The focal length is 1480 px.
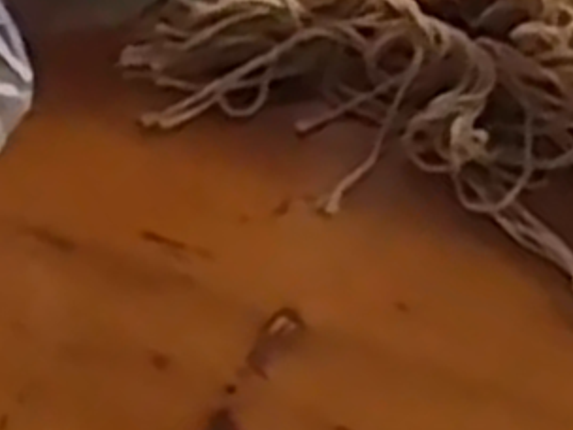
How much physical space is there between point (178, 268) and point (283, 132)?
0.227ft

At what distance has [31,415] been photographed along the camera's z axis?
456 millimetres

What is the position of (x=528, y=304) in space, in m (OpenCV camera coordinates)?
(0.079, 0.029, 0.488)

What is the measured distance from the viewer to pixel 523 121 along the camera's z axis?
0.523 metres

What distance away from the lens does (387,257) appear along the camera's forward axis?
499 mm

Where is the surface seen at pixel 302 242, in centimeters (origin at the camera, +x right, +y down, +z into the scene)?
(0.5, 0.9, 50.1)

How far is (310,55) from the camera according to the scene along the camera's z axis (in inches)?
21.50

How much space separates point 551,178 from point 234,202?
11.1 cm

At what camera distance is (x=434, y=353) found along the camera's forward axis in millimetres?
473

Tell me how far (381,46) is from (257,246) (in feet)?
0.305

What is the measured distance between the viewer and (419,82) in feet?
1.757

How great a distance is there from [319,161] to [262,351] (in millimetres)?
81

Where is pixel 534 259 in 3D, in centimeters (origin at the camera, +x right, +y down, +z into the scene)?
(8.3, 1.5, 49.7)

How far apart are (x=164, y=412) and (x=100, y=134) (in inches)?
4.51

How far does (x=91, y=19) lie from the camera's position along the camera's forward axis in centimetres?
56.0

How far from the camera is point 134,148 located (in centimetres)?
52.3

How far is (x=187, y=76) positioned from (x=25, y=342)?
0.122m

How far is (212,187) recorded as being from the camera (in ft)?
1.690
